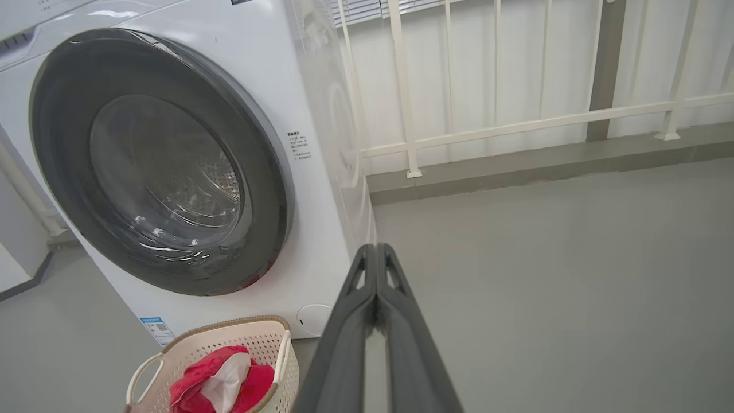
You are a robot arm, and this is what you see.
Question: Need to know the nearer one: point column 508, row 206 or point column 628, row 278.
Answer: point column 628, row 278

Question: Range to point column 195, row 84?
Answer: roughly 384 millimeters

Question: Which one is more in the foreground, point column 429, row 234 or point column 87, row 242?
Answer: point column 87, row 242

